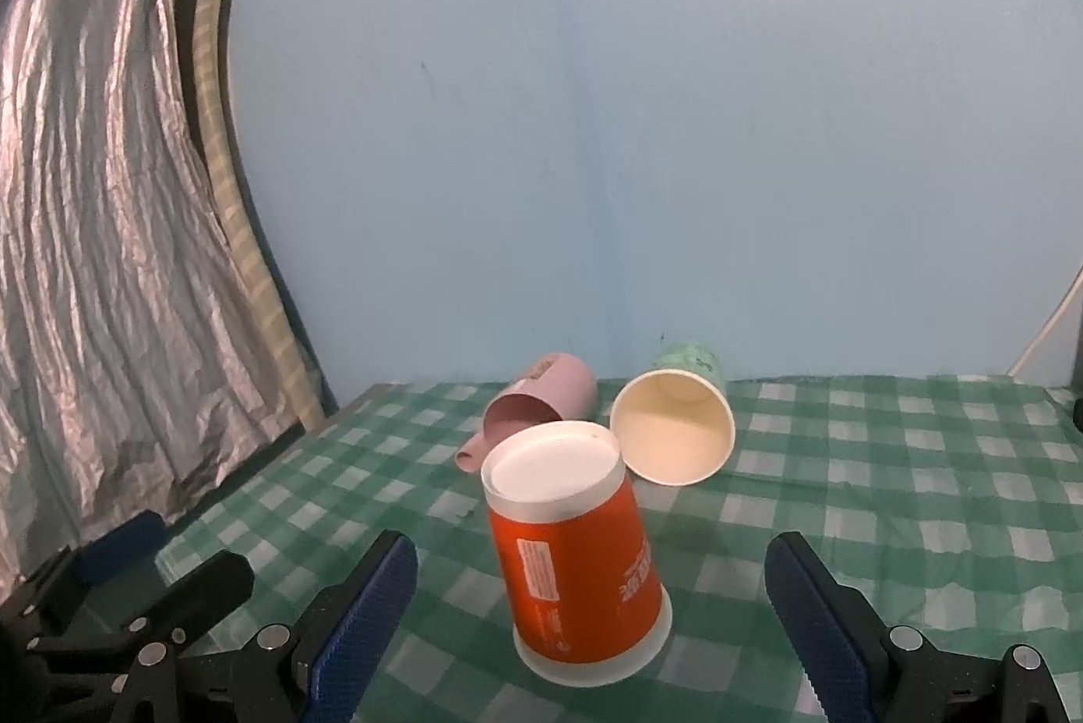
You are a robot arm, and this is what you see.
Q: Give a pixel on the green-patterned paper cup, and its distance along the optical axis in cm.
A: 679,416, 37.8 cm
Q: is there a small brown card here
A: no
